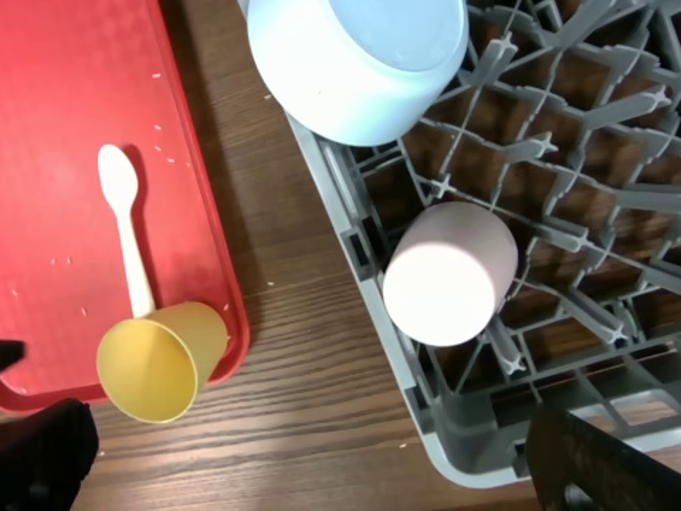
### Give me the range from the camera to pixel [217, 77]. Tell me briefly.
Pixel [217, 77] sits 34.8 cm from the camera.

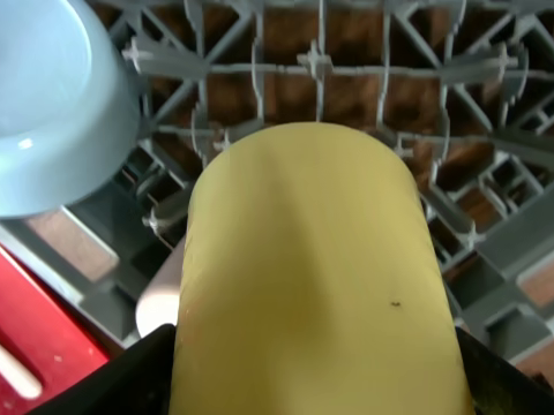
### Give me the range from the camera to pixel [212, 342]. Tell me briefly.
Pixel [212, 342] sits 7.2 cm from the camera.

